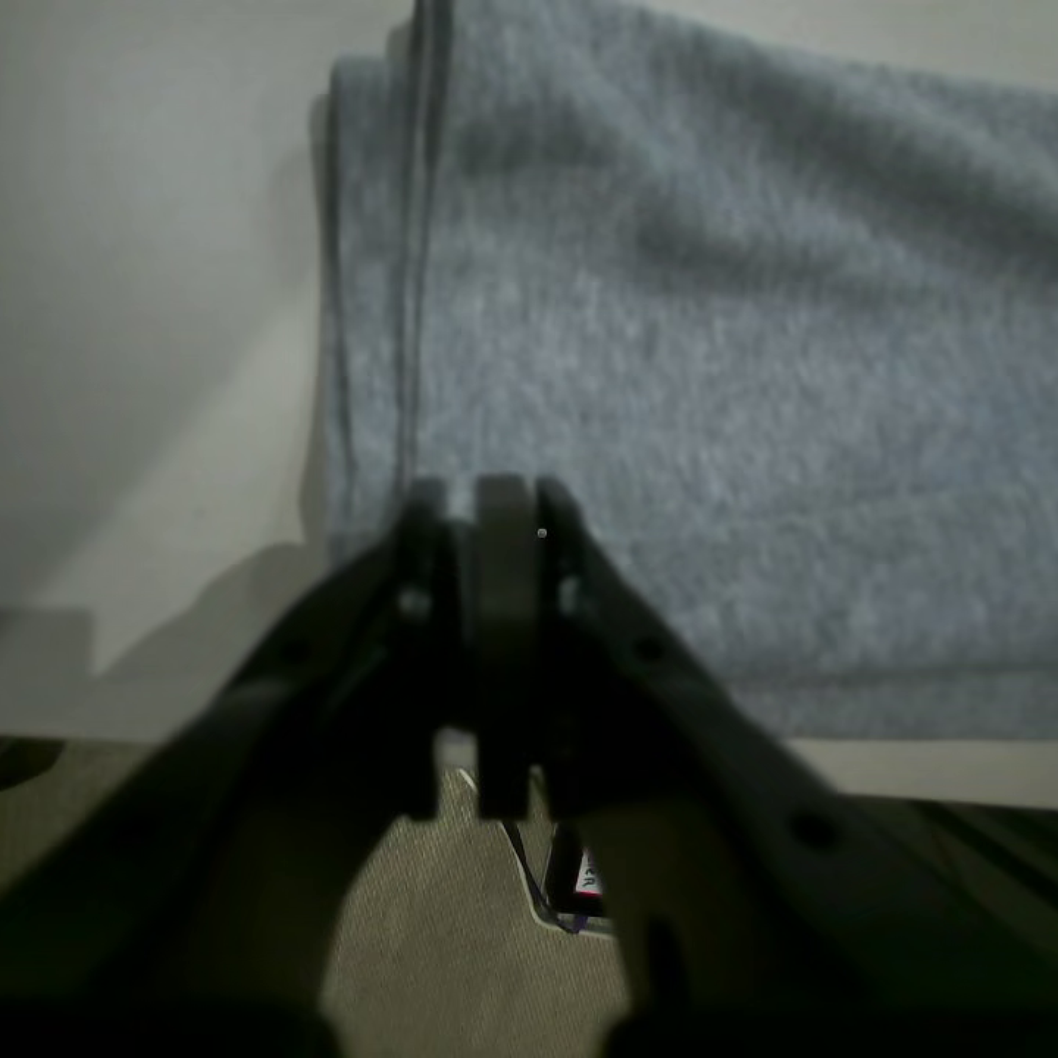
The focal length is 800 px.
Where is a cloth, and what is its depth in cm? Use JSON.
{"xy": [927, 340], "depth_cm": 17.7}
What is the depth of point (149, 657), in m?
0.174
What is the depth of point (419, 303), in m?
0.164
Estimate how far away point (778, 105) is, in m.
0.163
